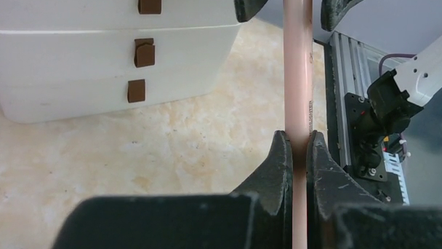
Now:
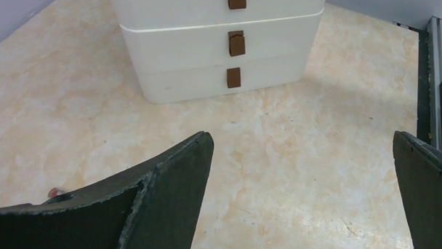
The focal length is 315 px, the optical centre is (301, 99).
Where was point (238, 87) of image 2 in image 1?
[141, 101]
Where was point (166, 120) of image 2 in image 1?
[41, 143]
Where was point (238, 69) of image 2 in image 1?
[142, 81]
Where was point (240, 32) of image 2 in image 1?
[150, 40]
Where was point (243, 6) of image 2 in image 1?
[157, 11]
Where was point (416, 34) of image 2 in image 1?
[321, 47]
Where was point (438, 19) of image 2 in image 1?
[340, 34]
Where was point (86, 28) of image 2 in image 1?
out of view
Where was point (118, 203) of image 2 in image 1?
on the gripper
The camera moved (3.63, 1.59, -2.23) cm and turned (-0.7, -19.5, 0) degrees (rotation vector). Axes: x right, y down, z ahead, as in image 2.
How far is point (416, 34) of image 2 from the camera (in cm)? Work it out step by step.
Match in image 1: (321, 47)
Lens distortion: small
Without the rotation = (321, 47) rotated by (0.7, 19.5, 0) degrees = (436, 38)
Shift in x = 436 − 416 = 20 px
Pixels from centre = 436 − 301 = 135 px
Depth = (focal length × move right − pixels from centre × move ahead) ÷ shift = (315 × 3.63 − 135 × (-2.23)) ÷ 20 = (1143.45 − (-301.05)) ÷ 20 = 1444.5 ÷ 20 = 72.2 cm
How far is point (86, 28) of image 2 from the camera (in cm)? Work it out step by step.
Match in image 1: out of view, so can't triangulate
Depth by eye ≈ 55.1 cm
